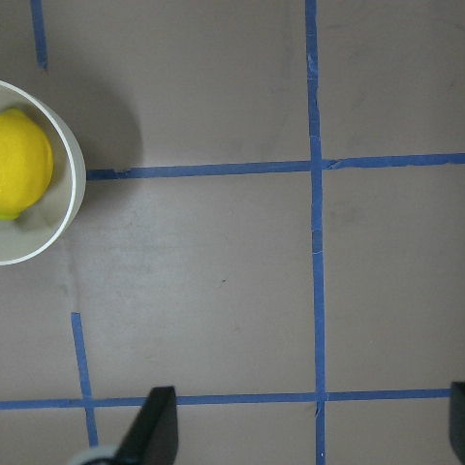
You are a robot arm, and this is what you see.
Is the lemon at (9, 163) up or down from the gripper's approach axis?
up
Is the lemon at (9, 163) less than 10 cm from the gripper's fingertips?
no
